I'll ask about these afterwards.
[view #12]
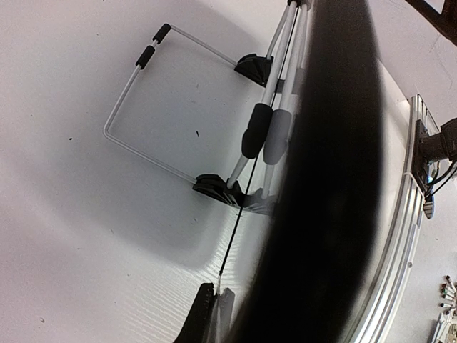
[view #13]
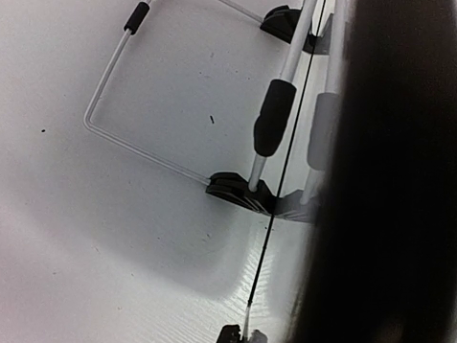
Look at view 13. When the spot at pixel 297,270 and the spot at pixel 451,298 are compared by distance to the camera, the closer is the spot at pixel 297,270.
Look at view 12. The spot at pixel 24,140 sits 17.1 centimeters from the camera.
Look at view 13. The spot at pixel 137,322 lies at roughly 19.7 centimeters from the camera.
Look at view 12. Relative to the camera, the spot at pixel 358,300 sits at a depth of 28.5 centimeters.
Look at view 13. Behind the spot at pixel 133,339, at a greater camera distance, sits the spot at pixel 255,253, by 3.6 centimeters.
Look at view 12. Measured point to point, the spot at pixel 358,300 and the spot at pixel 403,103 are 50.0 centimeters apart.
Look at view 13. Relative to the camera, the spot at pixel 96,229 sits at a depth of 20.3 centimeters.
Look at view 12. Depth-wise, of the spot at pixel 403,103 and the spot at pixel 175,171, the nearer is the spot at pixel 175,171.
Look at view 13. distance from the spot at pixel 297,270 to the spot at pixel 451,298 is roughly 20.1 centimeters
